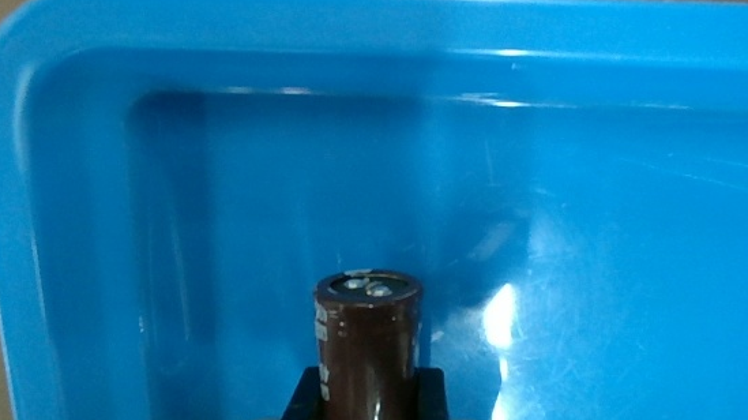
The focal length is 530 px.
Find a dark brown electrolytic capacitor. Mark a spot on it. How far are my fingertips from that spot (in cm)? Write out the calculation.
Where the fingertips would meet: pixel (371, 419), depth ≈ 16.4 cm
Dark brown electrolytic capacitor: pixel (365, 308), depth ≈ 13.1 cm
Forward = object depth − fingertip depth = 13.1 − 16.4 = -3.3 cm
Right of the fingertips ≈ 0.1 cm
Down from the fingertips ≈ -4.0 cm
Total distance = √(forward² + right² + down²) = √((-3.3)² + 0.1² + (-4.0)²) = 5.2 cm
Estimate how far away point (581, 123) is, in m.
0.152
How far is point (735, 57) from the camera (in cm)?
11.8
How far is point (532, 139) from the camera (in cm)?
15.4
